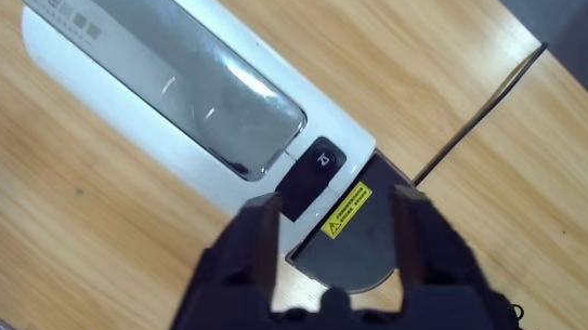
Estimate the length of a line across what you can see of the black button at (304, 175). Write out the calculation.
Real size ≈ 2.0 cm
Edges: (293, 166), (322, 191)
Size in pixels = √((322 - 293)² + (191 - 166)²) = 38 px
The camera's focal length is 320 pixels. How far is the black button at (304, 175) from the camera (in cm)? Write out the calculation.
Distance from the camera = focal length × real size / size in pixels = 320 × 2.0 / 38 = 16.8 cm
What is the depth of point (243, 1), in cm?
37.9
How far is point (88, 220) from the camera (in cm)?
36.0
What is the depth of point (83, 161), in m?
0.358
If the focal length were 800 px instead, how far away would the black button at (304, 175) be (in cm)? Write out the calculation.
Distance from the camera = focal length × real size / size in pixels = 800 × 2.0 / 38 = 42.1 cm
